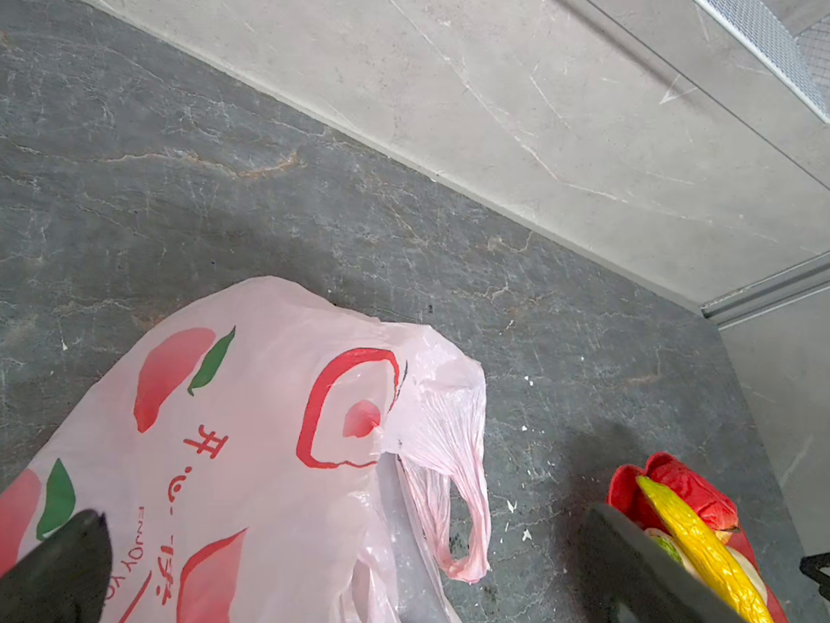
Q: Determine whether the pale-pink plastic bag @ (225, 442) is within 50 mm of the end-effector fingertips.
A: Nope.
Q: Which way, and how far, should the hand shift sideways to be centered on the red fruit @ (172, 362)?
A: It's 84 mm left.
Q: Camera distance of the red fruit @ (172, 362)?
A: 240 mm or so.
